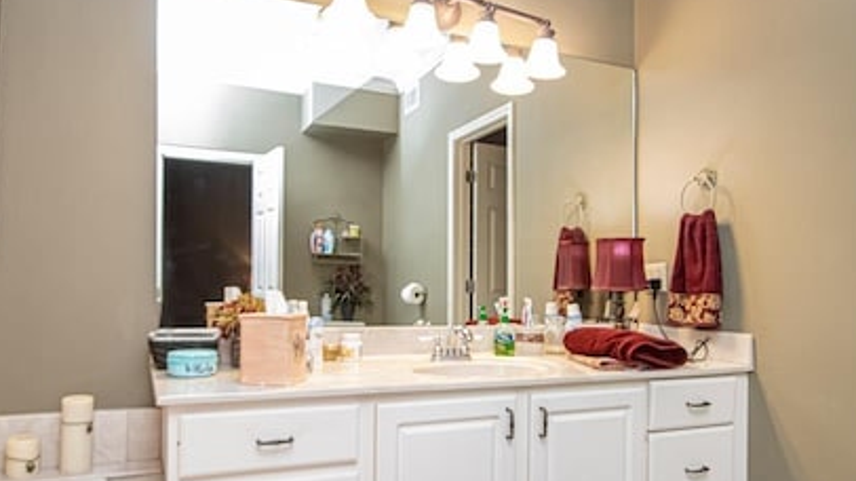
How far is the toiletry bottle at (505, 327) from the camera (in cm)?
243.4
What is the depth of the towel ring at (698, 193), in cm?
237.3
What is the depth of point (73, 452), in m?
1.769
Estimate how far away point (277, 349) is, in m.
1.683
